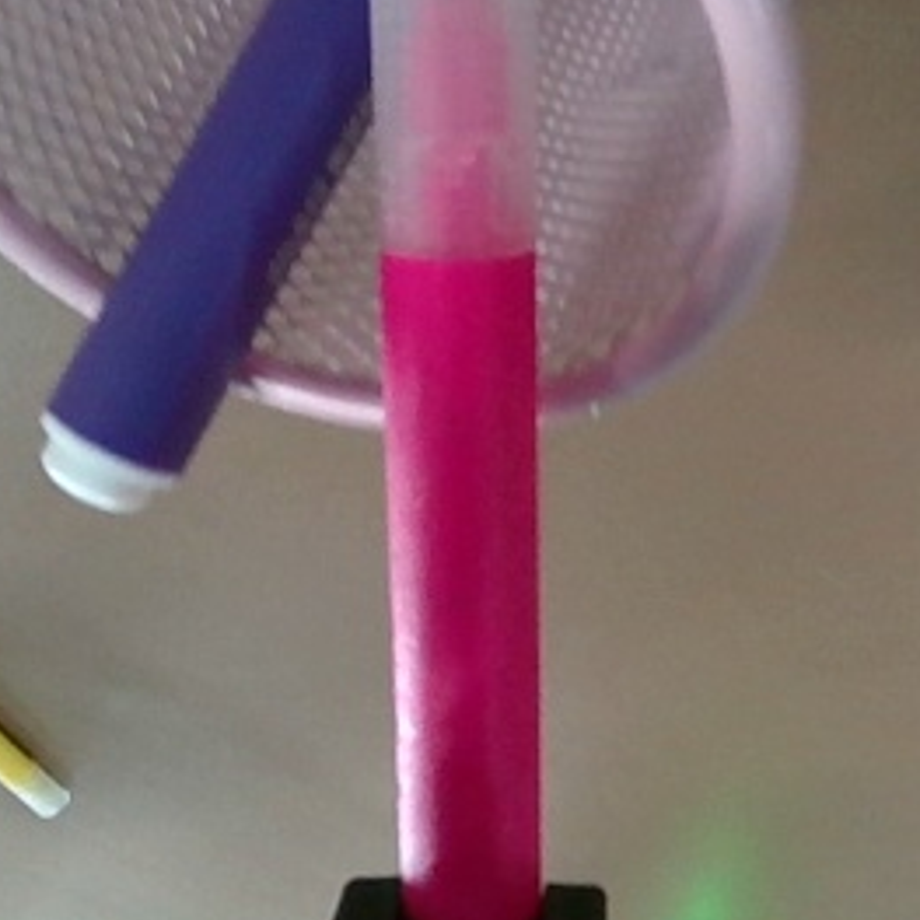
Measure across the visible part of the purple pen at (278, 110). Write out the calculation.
Actual size ≈ 1.3 cm
Edge pixels: (225, 82), (342, 145)
Size in the image = √((342 − 225)² + (145 − 82)²) = 133 px
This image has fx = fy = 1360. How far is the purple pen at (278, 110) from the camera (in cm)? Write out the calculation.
Distance = focal length × actual size / size in the image = 1360 × 1.3 / 133 = 13.3 cm
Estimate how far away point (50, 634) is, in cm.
49.1
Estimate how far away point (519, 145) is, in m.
0.12
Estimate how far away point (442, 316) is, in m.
0.12
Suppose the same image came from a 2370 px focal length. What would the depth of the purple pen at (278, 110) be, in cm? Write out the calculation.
Distance = focal length × actual size / size in the image = 2370 × 1.3 / 133 = 23.2 cm
